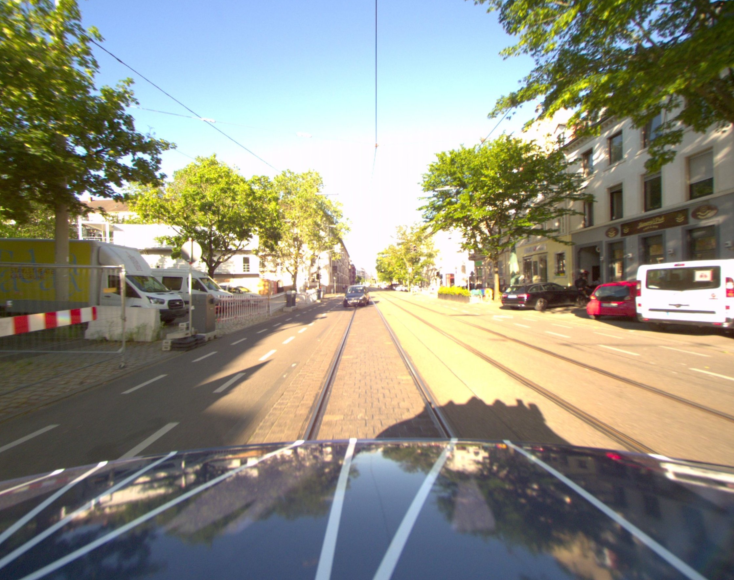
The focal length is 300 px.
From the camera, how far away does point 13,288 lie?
10464 mm

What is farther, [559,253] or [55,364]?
[559,253]

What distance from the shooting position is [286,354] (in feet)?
24.6

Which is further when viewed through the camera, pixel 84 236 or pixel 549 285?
pixel 84 236

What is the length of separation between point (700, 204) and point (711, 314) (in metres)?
9.24

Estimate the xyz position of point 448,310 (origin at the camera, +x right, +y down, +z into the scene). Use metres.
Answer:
(5.20, 1.29, 19.53)

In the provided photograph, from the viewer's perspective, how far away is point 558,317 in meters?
14.8

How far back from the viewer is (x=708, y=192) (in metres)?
14.3

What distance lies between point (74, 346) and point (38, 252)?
5.40 m

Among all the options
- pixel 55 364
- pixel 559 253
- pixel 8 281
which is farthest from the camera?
pixel 559 253

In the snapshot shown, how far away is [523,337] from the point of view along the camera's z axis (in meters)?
9.37

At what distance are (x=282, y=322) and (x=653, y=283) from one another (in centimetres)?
1348

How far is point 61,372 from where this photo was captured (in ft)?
19.8

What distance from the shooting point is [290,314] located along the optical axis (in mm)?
18504

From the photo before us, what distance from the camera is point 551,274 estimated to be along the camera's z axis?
23.8 metres

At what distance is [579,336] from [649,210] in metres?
11.4

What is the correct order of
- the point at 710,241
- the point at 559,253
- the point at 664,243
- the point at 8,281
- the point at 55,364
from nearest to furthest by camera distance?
1. the point at 55,364
2. the point at 8,281
3. the point at 710,241
4. the point at 664,243
5. the point at 559,253

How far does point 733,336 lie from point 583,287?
13147mm

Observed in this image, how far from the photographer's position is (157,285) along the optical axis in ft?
40.6

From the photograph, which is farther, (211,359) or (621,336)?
(621,336)

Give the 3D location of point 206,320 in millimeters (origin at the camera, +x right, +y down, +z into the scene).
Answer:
(-4951, 937, 8959)

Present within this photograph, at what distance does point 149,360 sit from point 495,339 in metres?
9.40

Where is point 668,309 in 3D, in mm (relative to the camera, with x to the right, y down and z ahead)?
(7933, 505, 8299)
